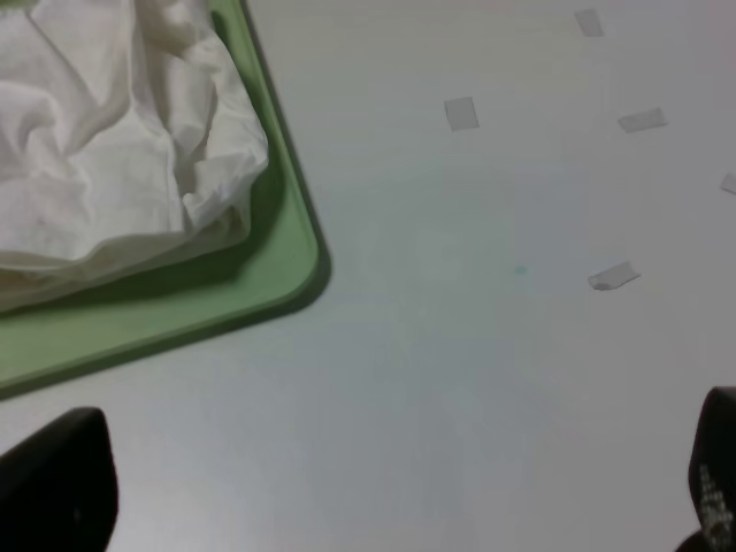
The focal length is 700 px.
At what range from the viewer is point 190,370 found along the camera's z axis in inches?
15.67

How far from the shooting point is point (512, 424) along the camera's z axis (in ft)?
1.20

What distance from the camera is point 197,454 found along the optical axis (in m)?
0.37

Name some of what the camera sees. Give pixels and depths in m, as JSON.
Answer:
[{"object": "shirt", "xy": [109, 139], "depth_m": 0.431}, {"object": "tray", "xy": [281, 246], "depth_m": 0.436}]

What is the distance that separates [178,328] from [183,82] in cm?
17.2

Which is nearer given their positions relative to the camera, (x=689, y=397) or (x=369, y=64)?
(x=689, y=397)

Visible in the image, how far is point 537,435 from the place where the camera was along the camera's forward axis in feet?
1.18

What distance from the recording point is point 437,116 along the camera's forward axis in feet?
1.59

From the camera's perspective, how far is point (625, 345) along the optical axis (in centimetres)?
38.3

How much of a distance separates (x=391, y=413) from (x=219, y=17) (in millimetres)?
356

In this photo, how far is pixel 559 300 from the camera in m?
0.40

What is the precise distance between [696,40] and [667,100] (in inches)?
2.55

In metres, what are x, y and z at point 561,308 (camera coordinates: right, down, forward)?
(0.111, 0.021, 0.397)

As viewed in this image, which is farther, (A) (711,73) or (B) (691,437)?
(A) (711,73)

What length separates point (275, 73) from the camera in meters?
0.52

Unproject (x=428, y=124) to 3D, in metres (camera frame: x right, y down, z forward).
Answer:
(0.043, -0.102, 0.482)

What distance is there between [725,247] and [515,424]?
166 mm

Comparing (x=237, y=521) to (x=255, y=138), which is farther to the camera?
(x=255, y=138)
